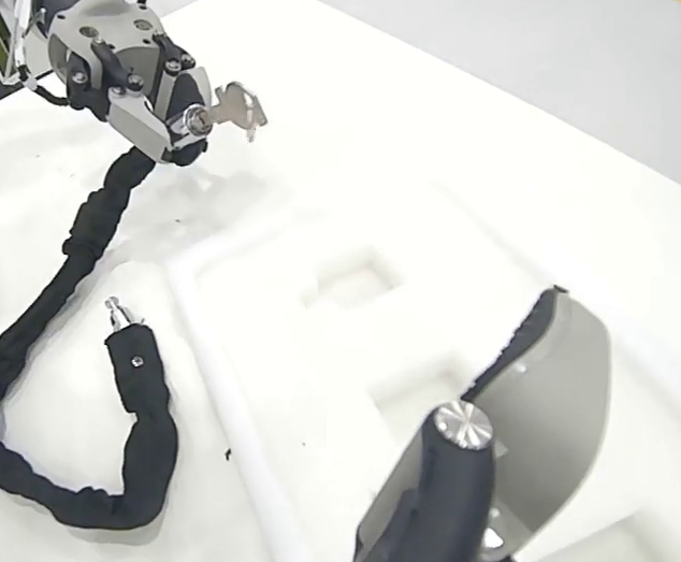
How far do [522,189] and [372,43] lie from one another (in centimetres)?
23.4

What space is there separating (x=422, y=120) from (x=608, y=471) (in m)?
0.29

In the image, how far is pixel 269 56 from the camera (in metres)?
0.53

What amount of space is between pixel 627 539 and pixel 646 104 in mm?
1417

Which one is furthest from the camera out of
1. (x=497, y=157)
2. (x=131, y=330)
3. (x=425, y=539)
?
(x=497, y=157)

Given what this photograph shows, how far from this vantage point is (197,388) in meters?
0.32

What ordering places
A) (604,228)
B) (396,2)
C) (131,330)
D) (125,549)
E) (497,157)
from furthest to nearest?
(396,2) → (497,157) → (604,228) → (131,330) → (125,549)

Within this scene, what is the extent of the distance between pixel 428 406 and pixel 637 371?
9.7cm

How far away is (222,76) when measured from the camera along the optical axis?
51.5 cm

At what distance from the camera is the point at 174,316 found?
0.35m

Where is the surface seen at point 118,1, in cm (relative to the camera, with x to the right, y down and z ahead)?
(-14.3, -18.7, 30.9)

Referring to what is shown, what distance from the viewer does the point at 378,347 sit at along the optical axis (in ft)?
0.97

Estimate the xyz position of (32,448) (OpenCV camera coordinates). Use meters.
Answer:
(-0.196, 0.110, 0.295)

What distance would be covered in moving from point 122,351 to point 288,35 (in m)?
0.40

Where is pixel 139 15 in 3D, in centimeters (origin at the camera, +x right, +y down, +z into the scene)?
(-13.2, -18.0, 31.7)

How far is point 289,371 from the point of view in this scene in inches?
11.28

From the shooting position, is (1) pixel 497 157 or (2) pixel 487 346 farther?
(1) pixel 497 157

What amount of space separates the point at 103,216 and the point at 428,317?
0.762 ft

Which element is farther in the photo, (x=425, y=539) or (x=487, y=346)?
(x=487, y=346)

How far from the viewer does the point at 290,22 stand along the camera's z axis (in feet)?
1.85

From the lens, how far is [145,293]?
362 millimetres

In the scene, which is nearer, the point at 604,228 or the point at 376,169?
the point at 604,228

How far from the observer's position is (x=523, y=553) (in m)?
0.24
